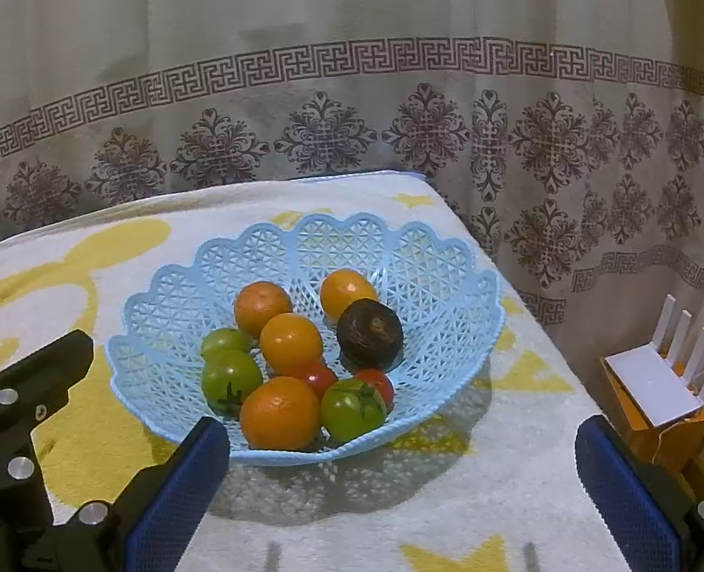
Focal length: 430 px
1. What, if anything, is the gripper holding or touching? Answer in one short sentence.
The gripper is open and does not appear to be holding anything.
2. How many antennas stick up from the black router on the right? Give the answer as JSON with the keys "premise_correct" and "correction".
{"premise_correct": false, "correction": "The router on the right is white, not black."}
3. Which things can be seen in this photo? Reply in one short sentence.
A basket of mixed fruits and tomatoes sits on a cloth-covered surface, with a patterned curtain, a router and parts of a gripper also in view.
4. How much distance separates the camera from the white towel at column 368, row 544? Answer in a sentence.
The distance from the camera to the white towel at column 368, row 544 is 6.2 inches.
5. What is the distance between the camera and the white router at column 657, row 382? Answer in a sentence.
From where the picture was taken, the white router at column 657, row 382 is about 29.7 inches away.
